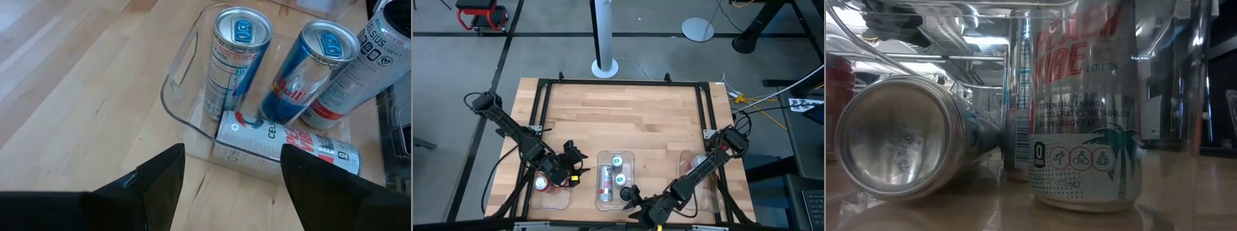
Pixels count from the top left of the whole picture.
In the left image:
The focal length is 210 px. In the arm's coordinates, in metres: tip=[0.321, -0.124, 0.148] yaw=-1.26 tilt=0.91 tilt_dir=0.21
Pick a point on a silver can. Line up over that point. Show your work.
Silver can: at (234, 58)
Going straight down, the gripper lands at: (199, 205)
Gap right in the image ≈ 0.018 m
Gap up in the image ≈ 0.102 m
Image right, in the arm's axes = (cos(yaw), sin(yaw)) = (cos(-1.26), sin(-1.26)) = (0.306, -0.952)
Image up, in the arm's axes = (-sin(yaw), cos(yaw)) = (0.952, 0.306)
Move = gap right * image right + gap up * image up = 0.018 * (0.306, -0.952) + 0.102 * (0.952, 0.306) = (0.103, 0.014) m
Goal = tip + move = (0.321, -0.124) + (0.103, 0.014) = (0.424, -0.110) m
Length of the move = sqrt(0.103^2 + 0.014^2) = 0.104 m
Lined up already (within 0.02 m)? 0.104 >= 0.02, so no
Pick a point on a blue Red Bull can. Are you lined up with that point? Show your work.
Blue Red Bull can: at (308, 74)
Going straight down, the gripper lands at: (199, 205)
Gap right in the image ≈ 0.093 m
Gap up in the image ≈ 0.101 m
Image right, in the arm's axes = (cos(yaw), sin(yaw)) = (cos(-1.26), sin(-1.26)) = (0.306, -0.952)
Image up, in the arm's axes = (-sin(yaw), cos(yaw)) = (0.952, 0.306)
Move = gap right * image right + gap up * image up = 0.093 * (0.306, -0.952) + 0.101 * (0.952, 0.306) = (0.125, -0.058) m
Goal = tip + move = (0.321, -0.124) + (0.125, -0.058) = (0.446, -0.182) m
Length of the move = sqrt(0.125^2 + (-0.058)^2) = 0.138 m
Lined up (within 0.02 m)? 0.138 >= 0.02, so no
